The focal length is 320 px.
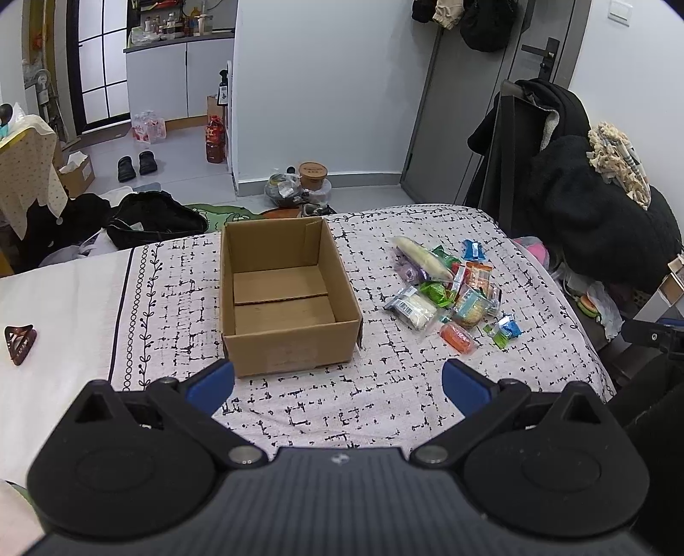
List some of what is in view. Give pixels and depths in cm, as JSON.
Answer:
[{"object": "patterned bed", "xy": [384, 397], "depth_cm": 37.3}, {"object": "cardboard box", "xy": [284, 294], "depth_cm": 47.9}]

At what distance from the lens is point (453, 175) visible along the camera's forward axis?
1366mm

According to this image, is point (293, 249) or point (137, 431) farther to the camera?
point (293, 249)

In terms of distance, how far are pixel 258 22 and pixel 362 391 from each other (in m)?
1.382

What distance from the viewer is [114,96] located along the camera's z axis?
1977 millimetres

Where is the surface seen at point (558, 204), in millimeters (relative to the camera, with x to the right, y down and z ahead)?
(447, -166, 518)

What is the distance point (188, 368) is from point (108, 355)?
138 millimetres

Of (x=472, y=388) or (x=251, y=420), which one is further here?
(x=251, y=420)

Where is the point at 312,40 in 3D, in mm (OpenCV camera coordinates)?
(-115, -1058, 1068)

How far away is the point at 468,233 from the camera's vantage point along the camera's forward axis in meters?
0.639

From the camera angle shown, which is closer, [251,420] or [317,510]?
[317,510]

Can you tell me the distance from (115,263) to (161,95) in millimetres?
2208

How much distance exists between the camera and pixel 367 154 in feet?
5.224

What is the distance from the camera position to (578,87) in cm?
65.9

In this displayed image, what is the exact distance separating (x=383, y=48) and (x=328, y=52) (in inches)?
10.54

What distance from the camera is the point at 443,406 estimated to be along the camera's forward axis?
37.4 cm

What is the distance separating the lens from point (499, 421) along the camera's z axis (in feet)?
0.227

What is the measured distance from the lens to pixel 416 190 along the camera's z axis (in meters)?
1.657
